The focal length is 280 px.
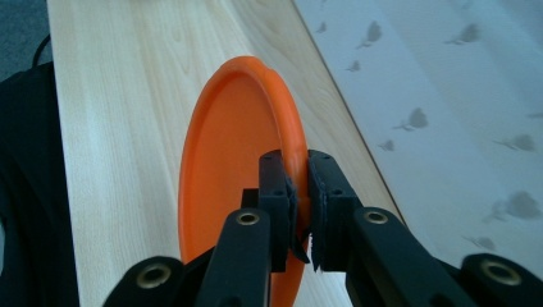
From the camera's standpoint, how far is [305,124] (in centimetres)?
31.5

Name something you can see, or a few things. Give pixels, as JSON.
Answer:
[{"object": "plate", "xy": [237, 147]}]

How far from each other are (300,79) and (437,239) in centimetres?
22.3

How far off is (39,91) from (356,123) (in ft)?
1.220

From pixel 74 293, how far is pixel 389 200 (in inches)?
12.41

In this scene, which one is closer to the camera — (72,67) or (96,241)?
(96,241)

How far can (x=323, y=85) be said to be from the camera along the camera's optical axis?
13.59 inches

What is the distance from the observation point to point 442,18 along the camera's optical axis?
0.665ft

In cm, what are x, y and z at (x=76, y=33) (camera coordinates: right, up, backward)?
(-21.3, 13.1, -30.2)

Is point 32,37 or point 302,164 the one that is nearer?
point 302,164

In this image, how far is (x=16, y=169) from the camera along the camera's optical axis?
286mm

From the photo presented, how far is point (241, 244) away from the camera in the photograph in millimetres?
62

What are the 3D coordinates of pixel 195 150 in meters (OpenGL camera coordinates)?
(-0.063, 0.002, -0.232)

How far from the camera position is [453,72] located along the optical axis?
0.204 metres

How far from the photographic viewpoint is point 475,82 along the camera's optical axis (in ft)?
0.629

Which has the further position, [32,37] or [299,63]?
[32,37]

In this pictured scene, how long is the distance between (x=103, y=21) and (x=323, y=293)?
1.219ft

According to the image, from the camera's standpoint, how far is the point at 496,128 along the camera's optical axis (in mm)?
186
